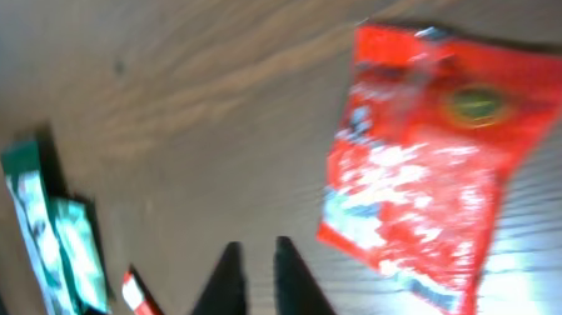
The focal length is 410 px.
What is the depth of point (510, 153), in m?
0.201
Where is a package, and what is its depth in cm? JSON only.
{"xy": [458, 100], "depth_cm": 21.3}
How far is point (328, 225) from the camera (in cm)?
26.8
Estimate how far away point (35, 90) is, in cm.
47.4
